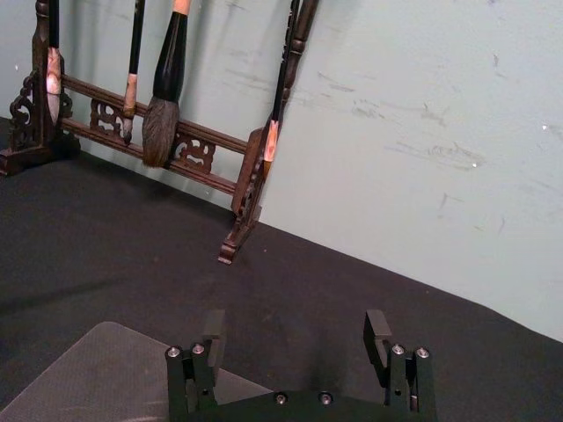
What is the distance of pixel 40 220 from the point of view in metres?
0.312

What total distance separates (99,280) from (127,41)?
26.9cm

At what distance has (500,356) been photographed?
32.6cm

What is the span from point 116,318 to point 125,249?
0.266 feet

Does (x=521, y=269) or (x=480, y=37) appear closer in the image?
(x=480, y=37)

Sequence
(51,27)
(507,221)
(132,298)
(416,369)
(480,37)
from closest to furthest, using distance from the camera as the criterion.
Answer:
(416,369) < (132,298) < (480,37) < (51,27) < (507,221)

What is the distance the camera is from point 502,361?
1.051ft

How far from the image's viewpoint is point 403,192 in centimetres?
36.3

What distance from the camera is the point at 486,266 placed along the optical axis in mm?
371

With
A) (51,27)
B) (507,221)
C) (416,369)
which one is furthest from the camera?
(507,221)

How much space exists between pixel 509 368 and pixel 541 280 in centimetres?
10.8

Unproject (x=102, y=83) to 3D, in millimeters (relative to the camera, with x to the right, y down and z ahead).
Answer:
(-211, -153, 410)

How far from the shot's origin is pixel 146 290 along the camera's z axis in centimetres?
27.5

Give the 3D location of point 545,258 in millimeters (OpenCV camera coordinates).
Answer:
(274, 48, 352)

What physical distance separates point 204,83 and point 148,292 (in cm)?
22.7

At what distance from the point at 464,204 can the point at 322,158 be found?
0.153 metres

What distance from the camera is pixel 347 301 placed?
1.087 ft

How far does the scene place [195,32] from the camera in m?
0.354

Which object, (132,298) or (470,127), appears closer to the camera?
(132,298)

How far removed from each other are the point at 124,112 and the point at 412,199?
0.302 m

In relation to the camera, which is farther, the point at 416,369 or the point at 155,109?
the point at 155,109

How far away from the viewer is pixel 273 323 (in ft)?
0.930

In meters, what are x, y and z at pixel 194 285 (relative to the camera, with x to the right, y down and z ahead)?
(-0.072, 0.063, 0.296)
